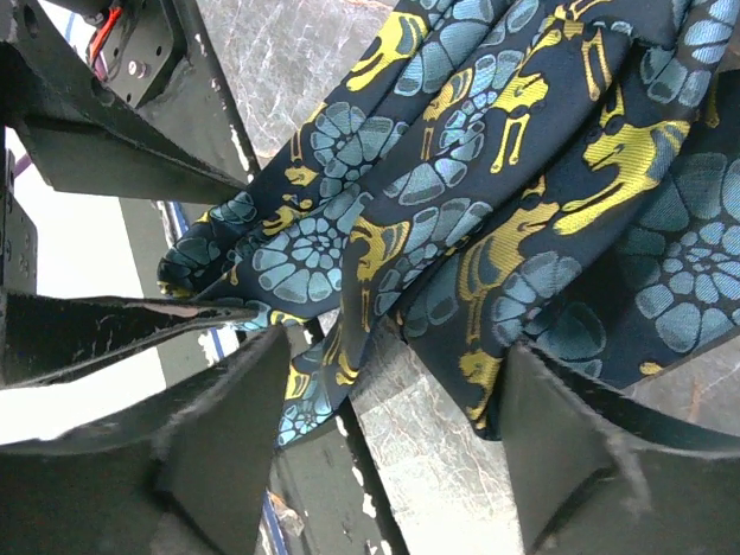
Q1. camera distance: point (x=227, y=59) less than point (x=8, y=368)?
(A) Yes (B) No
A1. B

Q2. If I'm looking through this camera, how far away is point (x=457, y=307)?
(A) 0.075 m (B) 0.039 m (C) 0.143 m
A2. C

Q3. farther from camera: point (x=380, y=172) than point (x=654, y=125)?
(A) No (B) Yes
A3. B

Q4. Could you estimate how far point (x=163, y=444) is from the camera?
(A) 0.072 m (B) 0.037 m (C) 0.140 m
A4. A

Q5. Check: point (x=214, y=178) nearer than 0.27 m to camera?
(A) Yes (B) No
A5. A

